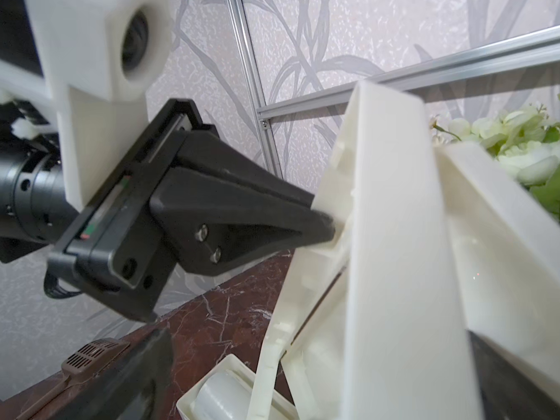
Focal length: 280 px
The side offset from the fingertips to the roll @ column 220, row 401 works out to five inches to the left.
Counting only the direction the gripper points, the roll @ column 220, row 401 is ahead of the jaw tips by six inches.
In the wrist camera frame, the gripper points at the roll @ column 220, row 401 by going down.
